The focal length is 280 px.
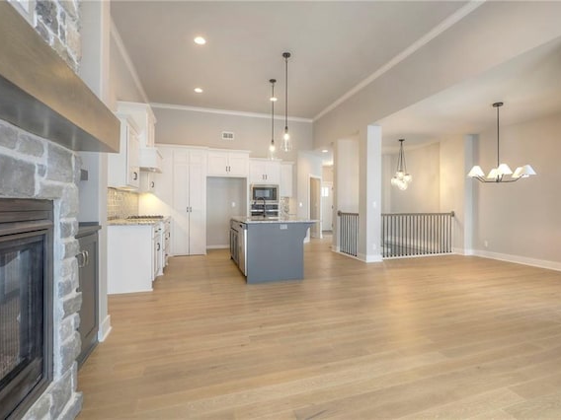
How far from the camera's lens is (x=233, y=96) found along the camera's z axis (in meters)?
6.57

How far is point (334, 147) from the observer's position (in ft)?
24.4

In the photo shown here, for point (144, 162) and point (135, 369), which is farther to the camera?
point (144, 162)

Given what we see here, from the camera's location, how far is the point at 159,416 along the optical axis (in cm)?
158

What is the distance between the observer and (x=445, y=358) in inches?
84.1

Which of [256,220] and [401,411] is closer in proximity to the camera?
[401,411]

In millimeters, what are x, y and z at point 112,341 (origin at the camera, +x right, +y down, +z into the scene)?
(-1470, 1154, 2484)

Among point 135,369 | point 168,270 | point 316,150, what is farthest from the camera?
point 316,150

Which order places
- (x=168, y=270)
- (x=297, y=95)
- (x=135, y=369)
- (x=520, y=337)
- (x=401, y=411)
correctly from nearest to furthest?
(x=401, y=411) < (x=135, y=369) < (x=520, y=337) < (x=168, y=270) < (x=297, y=95)

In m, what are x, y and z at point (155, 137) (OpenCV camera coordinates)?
(-3.15, -1.84, 7.15)

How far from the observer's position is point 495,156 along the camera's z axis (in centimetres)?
616

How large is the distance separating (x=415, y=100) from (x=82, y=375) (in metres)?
5.27

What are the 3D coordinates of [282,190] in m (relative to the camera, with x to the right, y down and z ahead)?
(0.08, -0.57, 8.20)

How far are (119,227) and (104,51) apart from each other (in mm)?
2247

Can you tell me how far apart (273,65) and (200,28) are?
1465 millimetres

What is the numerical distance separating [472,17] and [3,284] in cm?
513

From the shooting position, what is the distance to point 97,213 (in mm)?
2476

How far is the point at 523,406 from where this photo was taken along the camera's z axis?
161 centimetres

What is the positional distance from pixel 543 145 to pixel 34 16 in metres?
7.43

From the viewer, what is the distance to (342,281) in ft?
14.4

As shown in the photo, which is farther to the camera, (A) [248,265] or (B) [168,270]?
(B) [168,270]

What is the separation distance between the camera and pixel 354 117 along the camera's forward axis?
6.27 metres

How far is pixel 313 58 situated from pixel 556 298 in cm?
501
